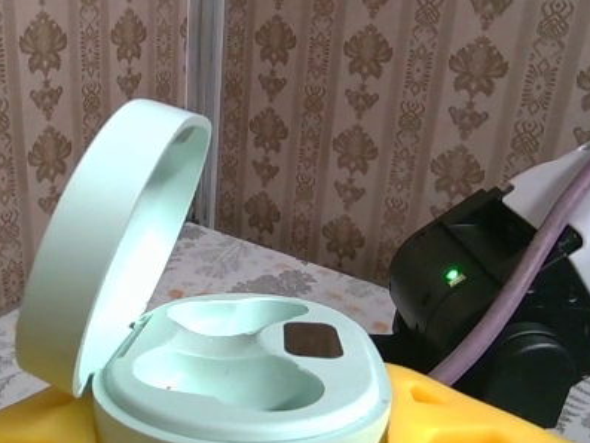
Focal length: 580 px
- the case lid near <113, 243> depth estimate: 0.061 m
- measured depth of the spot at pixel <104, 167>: 0.064 m
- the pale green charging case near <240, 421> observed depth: 0.062 m
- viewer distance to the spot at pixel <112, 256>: 0.061 m
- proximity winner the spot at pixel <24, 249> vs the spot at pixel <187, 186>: The spot at pixel <187, 186>
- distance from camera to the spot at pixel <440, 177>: 0.777 m
